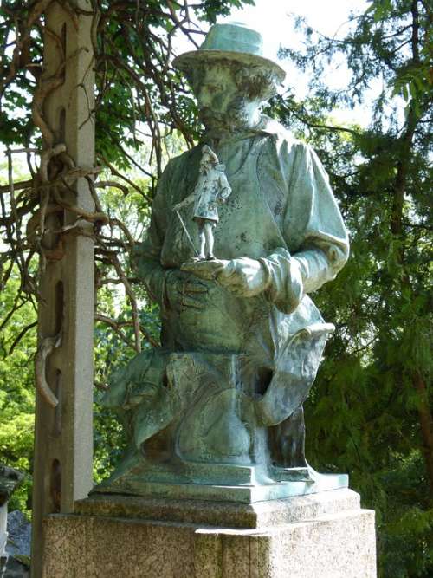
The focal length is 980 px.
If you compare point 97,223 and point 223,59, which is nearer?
point 223,59

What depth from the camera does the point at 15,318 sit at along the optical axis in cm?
1672

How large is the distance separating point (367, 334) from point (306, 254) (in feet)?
13.5

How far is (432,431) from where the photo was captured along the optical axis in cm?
726

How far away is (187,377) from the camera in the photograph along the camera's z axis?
10.7ft

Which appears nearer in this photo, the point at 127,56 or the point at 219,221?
the point at 219,221

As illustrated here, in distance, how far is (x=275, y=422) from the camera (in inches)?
127

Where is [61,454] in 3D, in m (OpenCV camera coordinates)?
(-0.90, 0.96, 5.64)

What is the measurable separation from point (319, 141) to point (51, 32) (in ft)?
8.92

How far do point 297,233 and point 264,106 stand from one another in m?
4.55

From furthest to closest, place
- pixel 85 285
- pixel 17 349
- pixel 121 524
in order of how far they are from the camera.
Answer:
pixel 17 349
pixel 85 285
pixel 121 524

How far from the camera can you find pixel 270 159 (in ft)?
11.2

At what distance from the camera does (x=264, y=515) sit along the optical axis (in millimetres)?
2916

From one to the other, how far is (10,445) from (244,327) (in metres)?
13.1

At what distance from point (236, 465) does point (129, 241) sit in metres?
3.19

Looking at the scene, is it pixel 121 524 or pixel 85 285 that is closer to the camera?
pixel 121 524

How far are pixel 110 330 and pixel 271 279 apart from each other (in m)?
7.45

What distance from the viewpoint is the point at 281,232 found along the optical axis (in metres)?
3.34

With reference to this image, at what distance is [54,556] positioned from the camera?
3266 millimetres

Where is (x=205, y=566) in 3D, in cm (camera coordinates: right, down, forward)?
(-3, 81, 286)

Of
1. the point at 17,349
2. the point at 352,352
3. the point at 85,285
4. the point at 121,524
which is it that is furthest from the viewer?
the point at 17,349

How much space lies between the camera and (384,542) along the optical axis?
686cm

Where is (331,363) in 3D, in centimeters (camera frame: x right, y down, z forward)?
(83, 54, 708)
